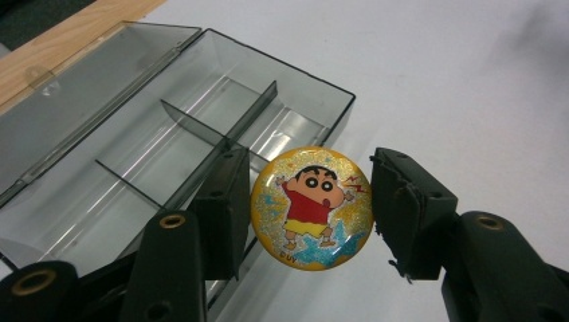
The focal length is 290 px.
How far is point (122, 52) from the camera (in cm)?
26.4
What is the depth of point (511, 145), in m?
0.217
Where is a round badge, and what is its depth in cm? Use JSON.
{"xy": [310, 197], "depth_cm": 8.9}
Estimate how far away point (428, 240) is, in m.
0.070
